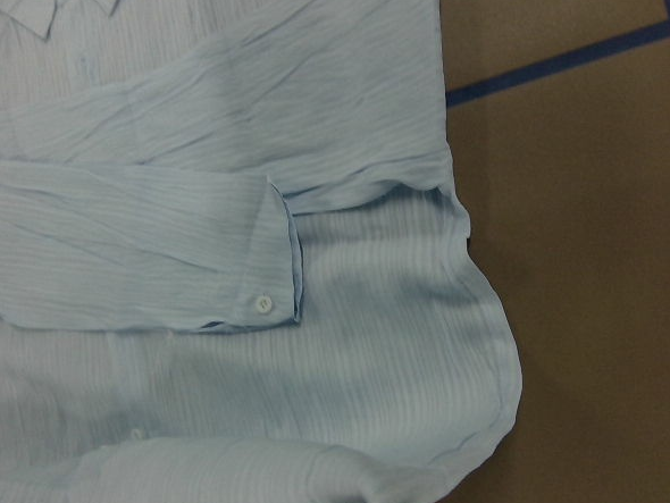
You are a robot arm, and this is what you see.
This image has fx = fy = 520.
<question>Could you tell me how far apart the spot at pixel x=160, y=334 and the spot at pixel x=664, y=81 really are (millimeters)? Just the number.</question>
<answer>366</answer>
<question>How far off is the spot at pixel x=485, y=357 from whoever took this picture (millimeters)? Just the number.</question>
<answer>323</answer>
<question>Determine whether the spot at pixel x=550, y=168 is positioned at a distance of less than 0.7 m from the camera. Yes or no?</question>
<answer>Yes.</answer>
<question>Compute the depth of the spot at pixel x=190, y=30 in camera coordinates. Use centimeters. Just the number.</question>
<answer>39.0</answer>
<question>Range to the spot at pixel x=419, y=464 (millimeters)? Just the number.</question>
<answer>333</answer>
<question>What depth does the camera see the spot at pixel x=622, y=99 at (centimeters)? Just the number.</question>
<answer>30.4</answer>
